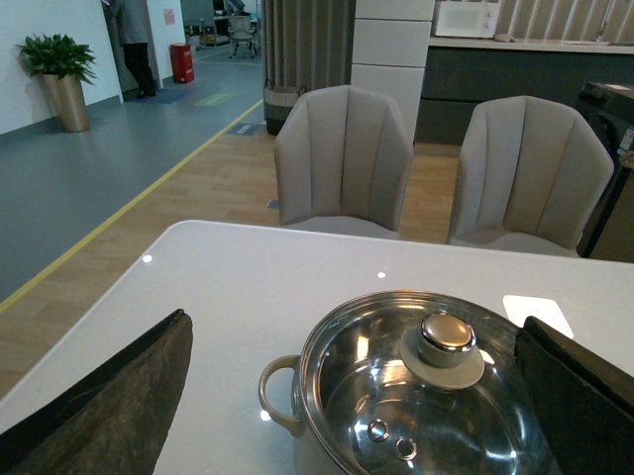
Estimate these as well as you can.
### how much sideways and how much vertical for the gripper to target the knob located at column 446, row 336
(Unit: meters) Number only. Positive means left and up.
[-0.095, -0.152]

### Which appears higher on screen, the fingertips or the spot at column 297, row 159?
the spot at column 297, row 159

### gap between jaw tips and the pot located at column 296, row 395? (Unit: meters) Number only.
0.267

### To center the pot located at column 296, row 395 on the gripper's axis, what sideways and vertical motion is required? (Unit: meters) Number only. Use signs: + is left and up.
[0.025, -0.217]

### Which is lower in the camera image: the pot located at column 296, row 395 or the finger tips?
the pot located at column 296, row 395

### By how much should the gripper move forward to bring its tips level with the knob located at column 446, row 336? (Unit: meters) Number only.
0.157

